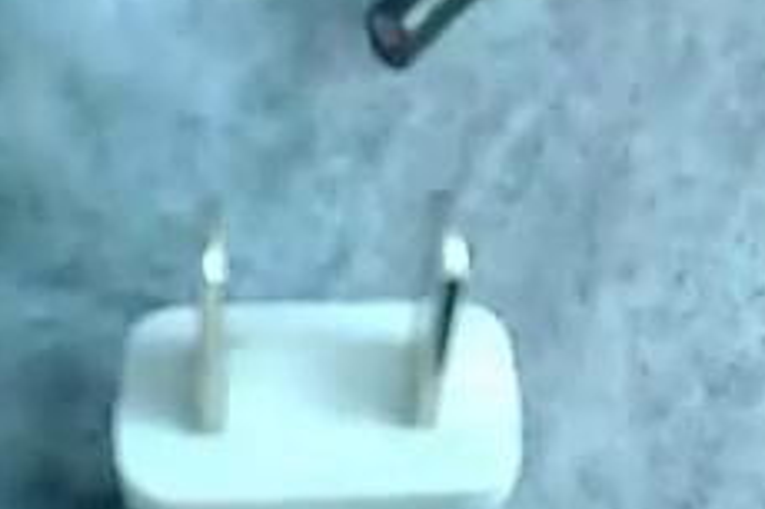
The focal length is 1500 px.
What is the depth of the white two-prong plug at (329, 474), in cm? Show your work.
True size ≈ 2.6 cm
Edges: (118, 474), (517, 474)
Apparent size = 517 - 118 = 399 px
Depth = focal length · true size / apparent size = 1500 · 2.6 / 399 = 9.8 cm
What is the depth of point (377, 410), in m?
0.101
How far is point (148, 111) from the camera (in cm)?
12.6
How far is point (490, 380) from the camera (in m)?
0.102
